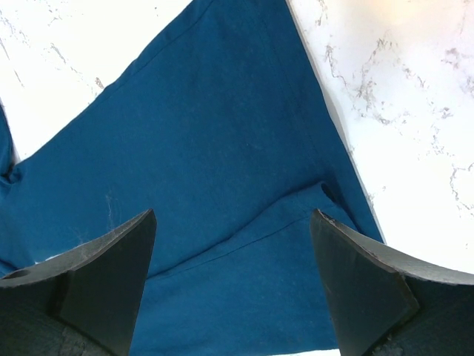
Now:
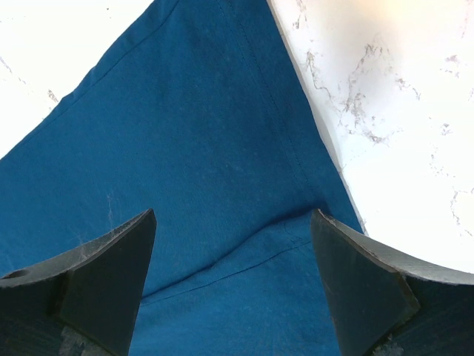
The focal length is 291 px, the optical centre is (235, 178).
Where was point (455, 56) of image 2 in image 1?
[454, 49]
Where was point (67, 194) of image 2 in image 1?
[102, 173]
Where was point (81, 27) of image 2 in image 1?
[125, 23]
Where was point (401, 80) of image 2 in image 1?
[407, 70]
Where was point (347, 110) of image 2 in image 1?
[360, 95]
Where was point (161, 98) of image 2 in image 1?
[192, 85]
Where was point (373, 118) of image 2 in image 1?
[383, 103]
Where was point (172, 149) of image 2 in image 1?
[199, 131]
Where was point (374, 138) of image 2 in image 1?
[383, 120]
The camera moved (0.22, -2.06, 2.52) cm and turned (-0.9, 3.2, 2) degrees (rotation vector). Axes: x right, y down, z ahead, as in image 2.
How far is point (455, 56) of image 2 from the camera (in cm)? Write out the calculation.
In image 1: (454, 49)
Lens distortion: small
Corrected for the turn = (454, 49) rotated by (0.9, -3.2, -2) degrees = (426, 42)
Shift in x = 426 - 455 = -29 px
Pixels from centre = 426 - 235 = 191 px
Depth = (focal length * move right - pixels from centre * move ahead) / shift = (291 * 0.22 - 191 * 2.52) / (-29) = (64.02 - 481.32) / (-29) = -417.3 / (-29) = 14.4 cm
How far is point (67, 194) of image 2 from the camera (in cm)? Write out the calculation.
In image 1: (102, 173)
Lens distortion: small
Corrected for the turn = (102, 173) rotated by (0.9, -3.2, -2) degrees = (82, 173)
Shift in y = 173 - 194 = -21 px
Pixels from centre = 173 - 178 = -5 px
Depth = (focal length * move down - pixels from centre * move ahead) / shift = (291 * (-2.06) - (-5) * 2.52) / (-21) = (-599.46 - (-12.6)) / (-21) = -586.86 / (-21) = 27.9 cm
